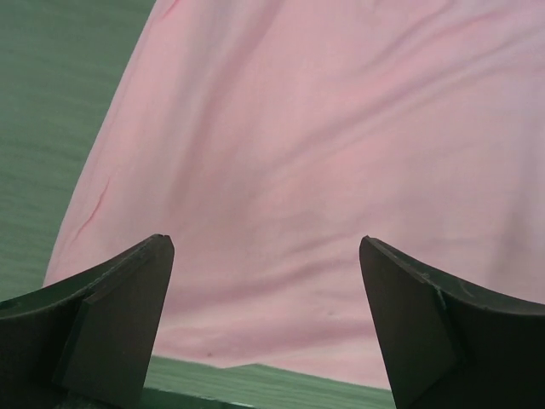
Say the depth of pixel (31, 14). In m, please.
about 0.25 m
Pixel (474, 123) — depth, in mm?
about 286 mm
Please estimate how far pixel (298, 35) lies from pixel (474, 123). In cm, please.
about 17 cm
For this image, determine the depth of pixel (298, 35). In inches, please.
about 11 in
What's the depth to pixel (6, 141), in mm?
about 248 mm
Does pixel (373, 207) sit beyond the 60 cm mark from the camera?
no
